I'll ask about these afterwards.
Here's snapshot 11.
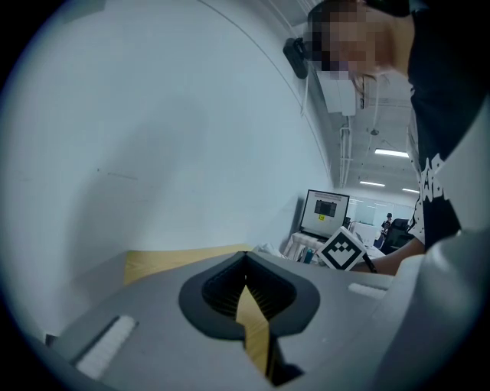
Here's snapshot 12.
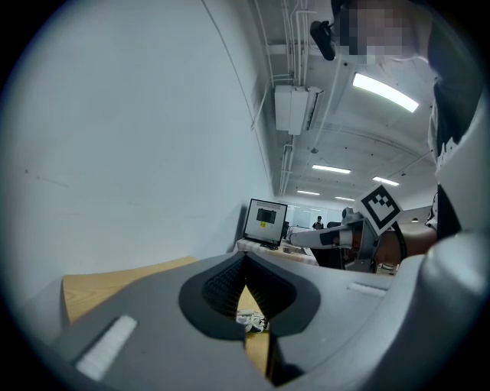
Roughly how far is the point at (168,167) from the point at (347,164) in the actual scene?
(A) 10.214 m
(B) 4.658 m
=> B
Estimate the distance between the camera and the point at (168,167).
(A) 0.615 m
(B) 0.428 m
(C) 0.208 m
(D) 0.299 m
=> B
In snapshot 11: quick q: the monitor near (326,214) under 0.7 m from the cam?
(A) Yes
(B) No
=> B
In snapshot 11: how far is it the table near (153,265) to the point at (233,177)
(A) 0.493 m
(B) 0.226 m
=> A
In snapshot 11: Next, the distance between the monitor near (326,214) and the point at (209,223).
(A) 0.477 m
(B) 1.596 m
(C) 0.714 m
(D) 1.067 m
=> D
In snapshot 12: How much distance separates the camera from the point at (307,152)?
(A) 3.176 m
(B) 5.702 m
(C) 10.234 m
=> A
